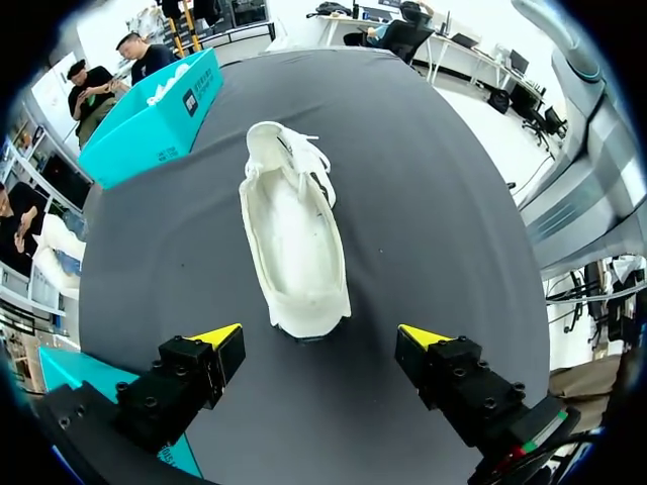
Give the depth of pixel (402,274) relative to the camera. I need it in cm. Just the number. 25.5
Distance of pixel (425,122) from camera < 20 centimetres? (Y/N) N.
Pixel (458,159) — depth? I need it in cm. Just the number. 33.5
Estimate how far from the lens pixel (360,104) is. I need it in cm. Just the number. 38.7
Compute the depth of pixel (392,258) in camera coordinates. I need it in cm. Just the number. 26.3
